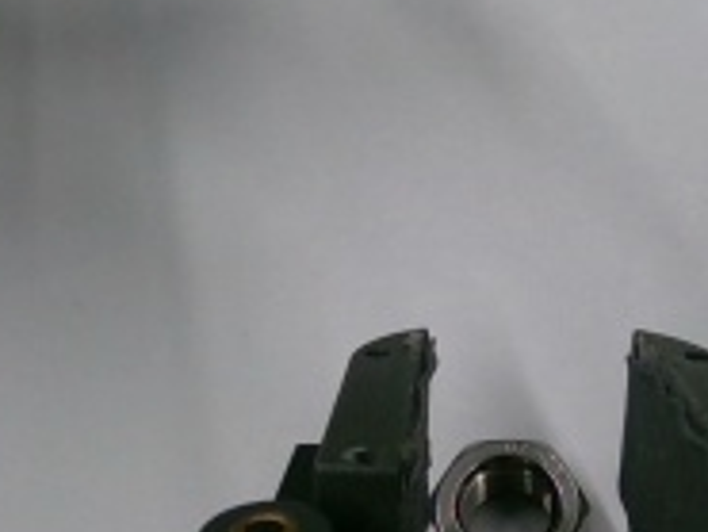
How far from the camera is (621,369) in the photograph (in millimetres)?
137

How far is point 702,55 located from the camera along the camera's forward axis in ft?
0.59

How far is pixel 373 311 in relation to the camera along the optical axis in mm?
156

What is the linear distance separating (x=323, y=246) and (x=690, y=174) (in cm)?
7.4

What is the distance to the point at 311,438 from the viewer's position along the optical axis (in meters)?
0.14

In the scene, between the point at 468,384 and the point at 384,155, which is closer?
the point at 468,384

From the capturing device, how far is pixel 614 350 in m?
0.14

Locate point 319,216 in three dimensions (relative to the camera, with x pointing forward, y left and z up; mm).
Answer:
(173, 6, 10)

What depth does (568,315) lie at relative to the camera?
0.15 metres

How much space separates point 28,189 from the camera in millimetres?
196

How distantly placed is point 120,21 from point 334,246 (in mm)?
103

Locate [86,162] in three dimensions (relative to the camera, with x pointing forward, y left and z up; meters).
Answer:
(0.198, 0.060, 0.023)

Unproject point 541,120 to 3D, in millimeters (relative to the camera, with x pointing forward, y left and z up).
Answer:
(177, -40, 31)

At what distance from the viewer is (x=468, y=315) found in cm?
15.1

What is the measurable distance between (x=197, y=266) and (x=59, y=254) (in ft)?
0.10

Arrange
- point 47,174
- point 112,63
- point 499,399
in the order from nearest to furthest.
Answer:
point 499,399 → point 47,174 → point 112,63

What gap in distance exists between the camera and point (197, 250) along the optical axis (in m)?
0.17

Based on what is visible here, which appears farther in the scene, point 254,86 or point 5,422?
point 254,86

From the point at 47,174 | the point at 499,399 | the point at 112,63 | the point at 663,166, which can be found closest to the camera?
the point at 499,399

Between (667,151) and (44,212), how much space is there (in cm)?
13.3

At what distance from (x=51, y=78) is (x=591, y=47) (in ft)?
0.43

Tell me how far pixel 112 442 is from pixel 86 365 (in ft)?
0.06

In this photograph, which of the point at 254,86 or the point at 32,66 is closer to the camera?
the point at 254,86
